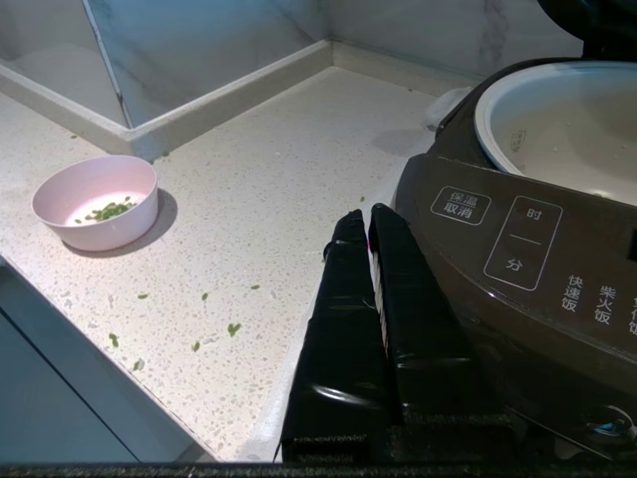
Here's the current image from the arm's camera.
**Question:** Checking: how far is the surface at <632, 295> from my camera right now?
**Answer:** 144mm from the camera.

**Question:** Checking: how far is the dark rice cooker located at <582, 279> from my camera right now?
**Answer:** 151mm from the camera.

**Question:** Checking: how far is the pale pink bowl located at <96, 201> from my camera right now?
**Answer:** 492mm from the camera.

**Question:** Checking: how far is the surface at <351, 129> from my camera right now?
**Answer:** 604mm from the camera.

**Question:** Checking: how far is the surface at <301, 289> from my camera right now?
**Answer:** 396mm from the camera.

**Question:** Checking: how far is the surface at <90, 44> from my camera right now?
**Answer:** 477mm from the camera.

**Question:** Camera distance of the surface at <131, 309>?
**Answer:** Roughly 388mm from the viewpoint.

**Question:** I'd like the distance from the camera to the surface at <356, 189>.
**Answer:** The depth is 503mm.

